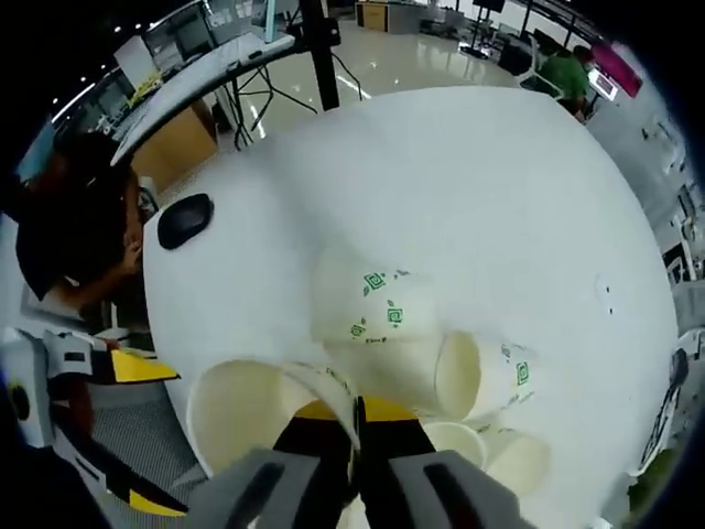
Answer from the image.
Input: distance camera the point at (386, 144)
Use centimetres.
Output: I'd say 27.1 cm.
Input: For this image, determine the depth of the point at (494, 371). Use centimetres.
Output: Roughly 12.5 cm.
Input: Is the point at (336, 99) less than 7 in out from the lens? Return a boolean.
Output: False
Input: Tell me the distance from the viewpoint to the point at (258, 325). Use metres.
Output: That's 0.212 m.
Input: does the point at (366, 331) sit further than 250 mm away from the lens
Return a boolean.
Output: False
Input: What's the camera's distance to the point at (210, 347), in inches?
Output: Depth: 8.2 in.
